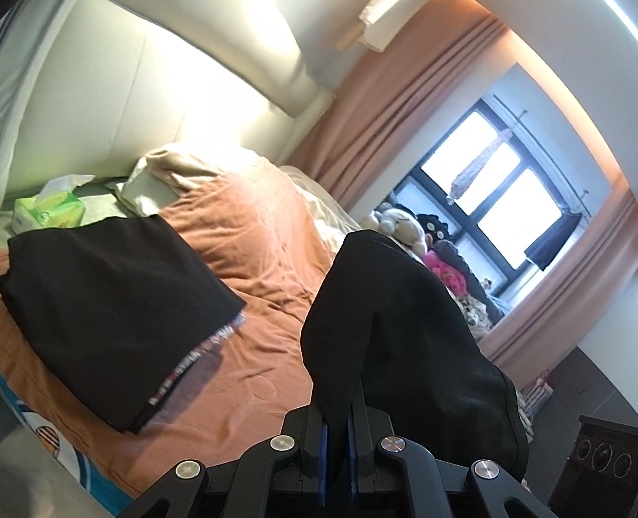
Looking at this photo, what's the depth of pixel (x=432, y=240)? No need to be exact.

Approx. 7 feet

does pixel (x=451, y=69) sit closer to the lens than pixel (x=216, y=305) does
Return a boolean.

False

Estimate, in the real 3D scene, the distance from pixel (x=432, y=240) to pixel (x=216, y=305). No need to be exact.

Approx. 7 feet

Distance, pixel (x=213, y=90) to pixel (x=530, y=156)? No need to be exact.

Approx. 9 feet

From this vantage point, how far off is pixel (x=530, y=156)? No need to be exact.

Approx. 7 feet

